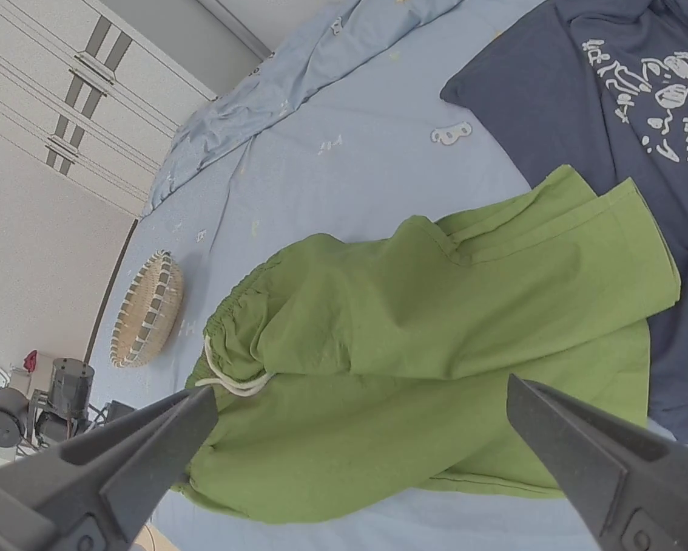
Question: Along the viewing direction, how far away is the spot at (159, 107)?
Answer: It's roughly 129.8 centimeters from the lens.

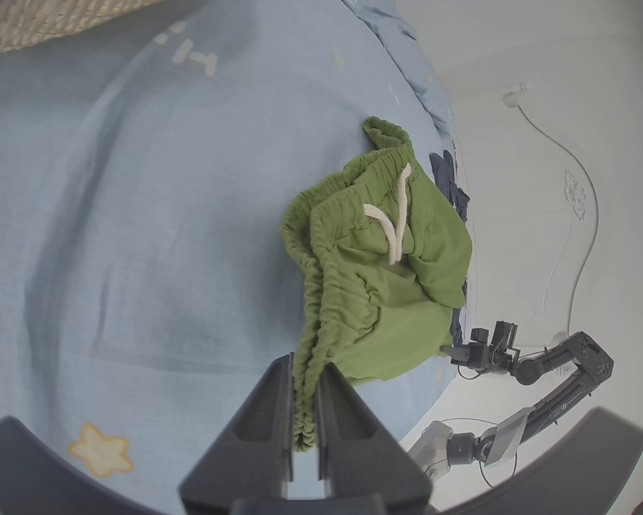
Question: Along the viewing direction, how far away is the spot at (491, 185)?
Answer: It's roughly 83.5 centimeters from the lens.

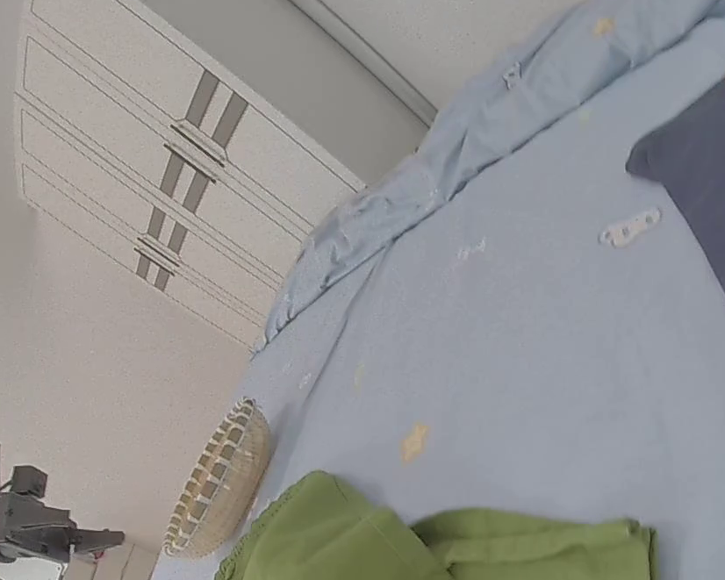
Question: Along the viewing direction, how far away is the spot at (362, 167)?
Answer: It's roughly 158.9 centimeters from the lens.

